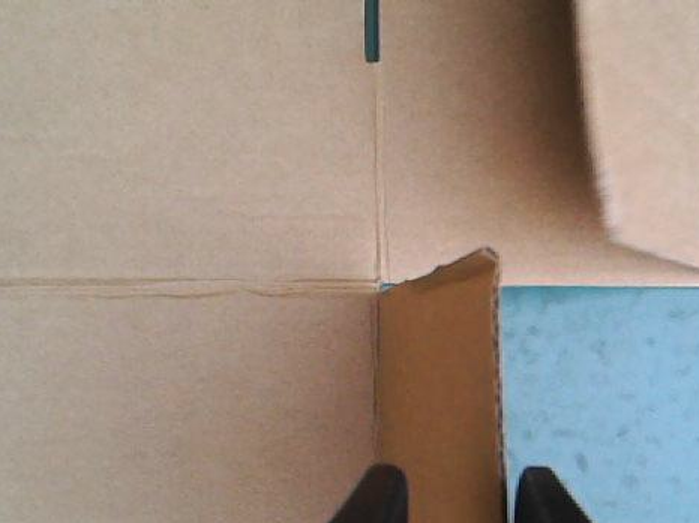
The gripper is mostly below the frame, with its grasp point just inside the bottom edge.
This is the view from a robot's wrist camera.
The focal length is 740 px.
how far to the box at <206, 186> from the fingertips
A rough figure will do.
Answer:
4 inches.
